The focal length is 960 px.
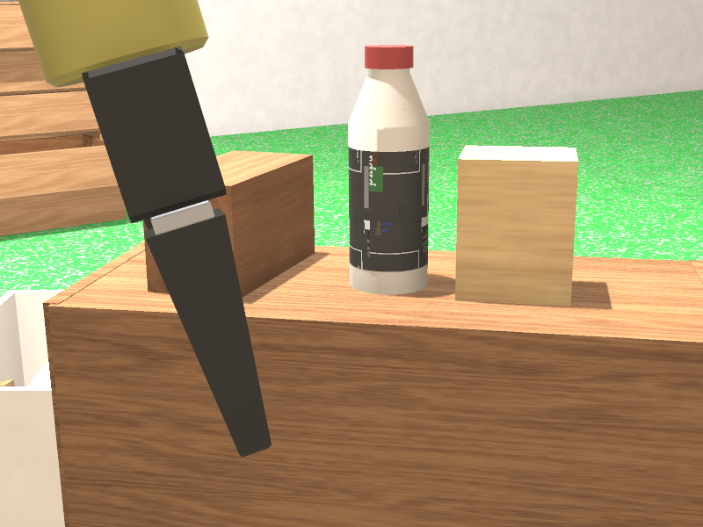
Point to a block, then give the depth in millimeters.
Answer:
[516, 224], 574 millimeters

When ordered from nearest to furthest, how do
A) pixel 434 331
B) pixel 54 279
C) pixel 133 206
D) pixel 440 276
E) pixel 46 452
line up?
pixel 133 206
pixel 434 331
pixel 440 276
pixel 46 452
pixel 54 279

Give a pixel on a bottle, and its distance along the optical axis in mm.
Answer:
(388, 177), 587 mm

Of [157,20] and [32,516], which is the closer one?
[157,20]

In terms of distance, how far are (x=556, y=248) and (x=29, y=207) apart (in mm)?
1737

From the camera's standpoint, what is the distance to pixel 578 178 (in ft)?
8.870

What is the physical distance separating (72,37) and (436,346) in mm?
277

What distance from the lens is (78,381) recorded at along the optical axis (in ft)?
1.975

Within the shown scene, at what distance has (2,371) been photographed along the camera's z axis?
1.080 meters

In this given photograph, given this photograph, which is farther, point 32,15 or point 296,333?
point 296,333

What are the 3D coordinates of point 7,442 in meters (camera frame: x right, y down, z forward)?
(-0.305, 0.158, 0.852)

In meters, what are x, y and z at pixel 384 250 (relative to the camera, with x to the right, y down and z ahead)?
(0.021, -0.008, 0.600)

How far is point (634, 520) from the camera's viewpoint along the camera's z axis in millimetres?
555

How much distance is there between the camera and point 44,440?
85.1cm

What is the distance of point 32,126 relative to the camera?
2192 millimetres

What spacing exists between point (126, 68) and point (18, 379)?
2.870 ft

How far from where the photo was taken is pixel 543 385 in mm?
544

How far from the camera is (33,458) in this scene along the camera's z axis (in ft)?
2.808

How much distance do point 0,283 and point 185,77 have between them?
1.530 metres
